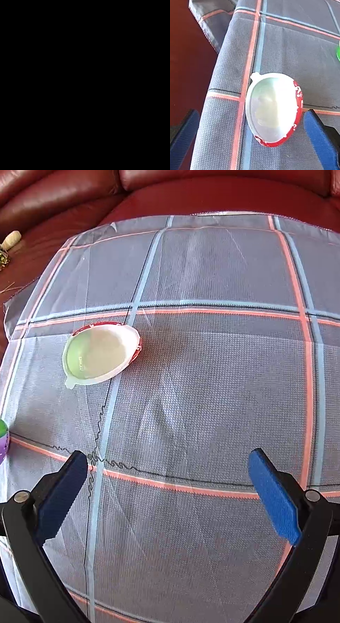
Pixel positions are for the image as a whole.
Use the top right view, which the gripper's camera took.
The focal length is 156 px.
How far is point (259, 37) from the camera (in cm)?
22.2
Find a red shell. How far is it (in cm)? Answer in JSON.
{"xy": [272, 109], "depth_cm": 14.9}
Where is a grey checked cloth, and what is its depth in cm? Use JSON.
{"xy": [305, 160], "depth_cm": 14.1}
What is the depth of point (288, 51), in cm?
21.8
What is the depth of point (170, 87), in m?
0.197
